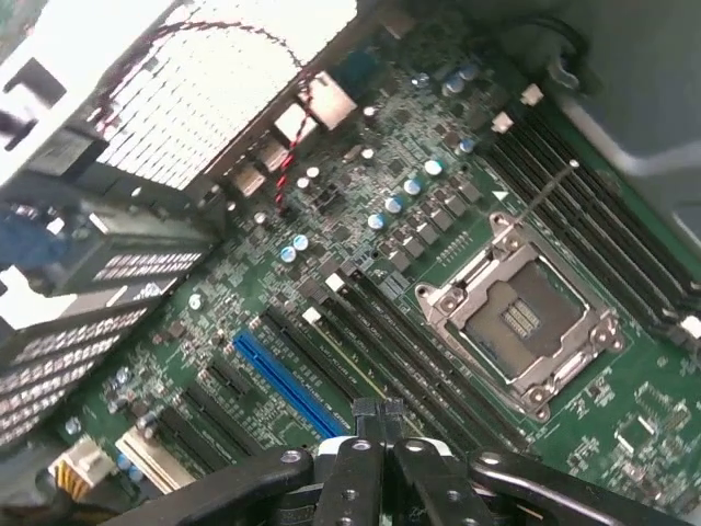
I'm trying to tell which is farther from the camera, the point at (69, 113) or the open processor socket at (520, 319).
The open processor socket at (520, 319) is more distant.
the point at (169, 504) further than 18 cm from cam
True or false?
false
Camera-to-point at (65, 375) range?
Looks like 20.6 cm.
Distance of the point at (415, 37) from the lens?
The camera is 23.1 cm from the point at (415, 37).
What's the z-distance of the point at (584, 156) from the camera?
It's roughly 23.2 cm from the lens.
